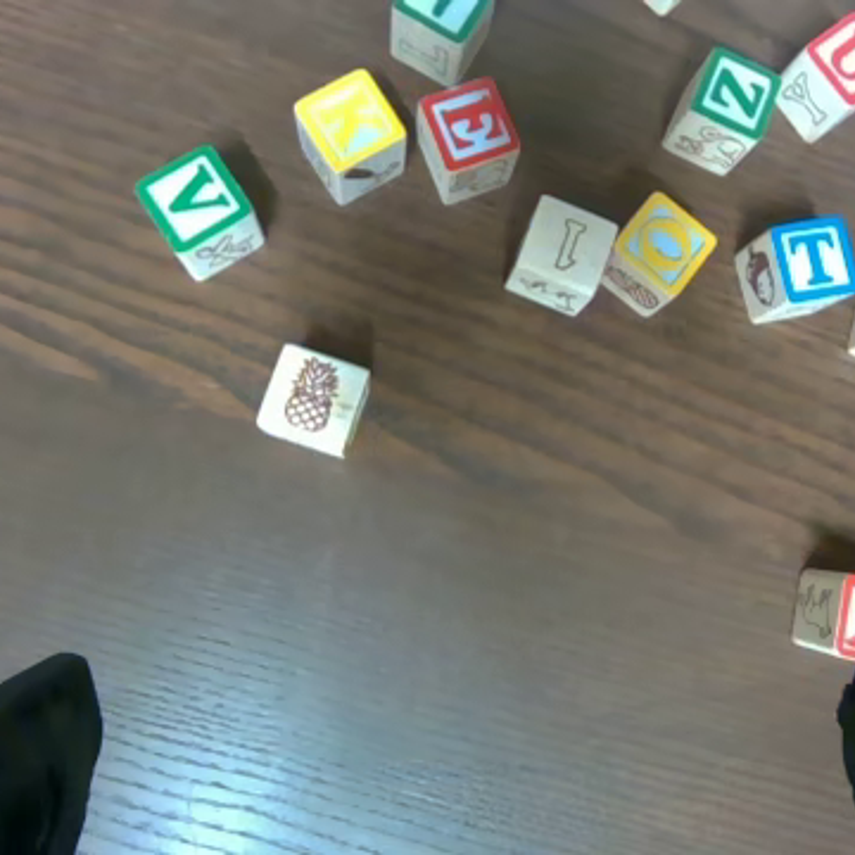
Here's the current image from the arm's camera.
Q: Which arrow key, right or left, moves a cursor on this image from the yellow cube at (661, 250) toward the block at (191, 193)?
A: Left
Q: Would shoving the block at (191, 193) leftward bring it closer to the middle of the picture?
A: No
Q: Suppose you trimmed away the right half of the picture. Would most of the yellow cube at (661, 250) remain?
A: No
